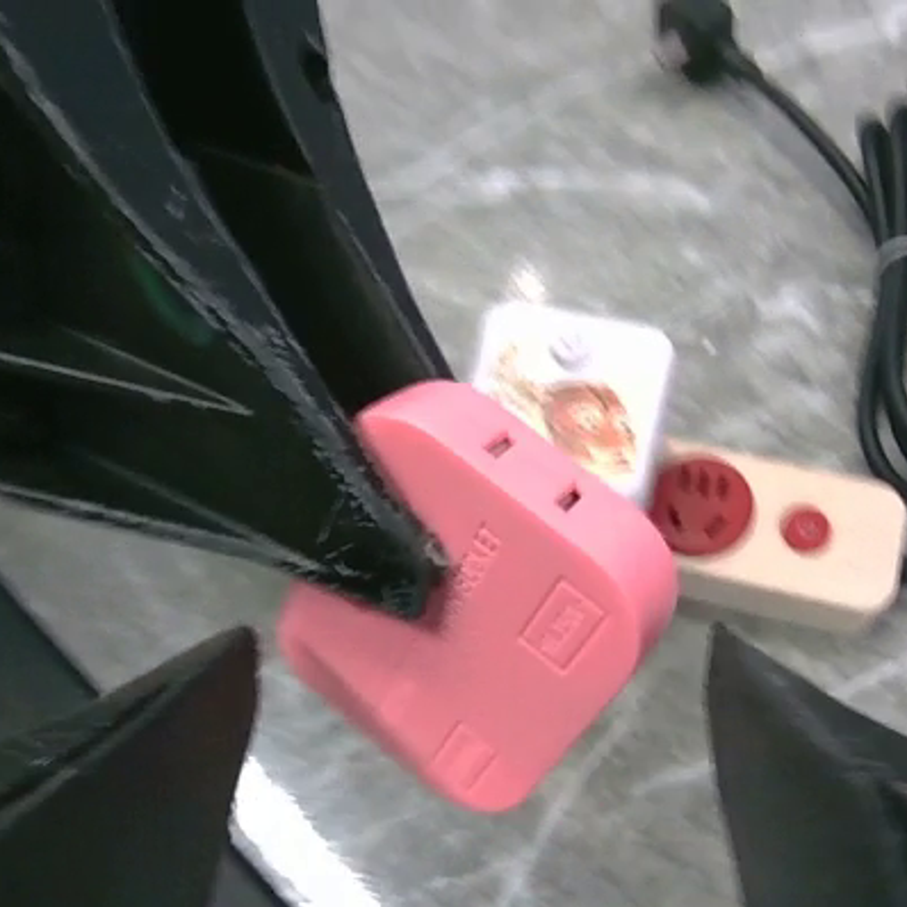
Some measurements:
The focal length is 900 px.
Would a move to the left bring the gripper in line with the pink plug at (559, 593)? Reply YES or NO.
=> NO
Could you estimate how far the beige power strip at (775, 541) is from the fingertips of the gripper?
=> approximately 17.2 cm
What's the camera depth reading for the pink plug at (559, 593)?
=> approximately 12.8 cm
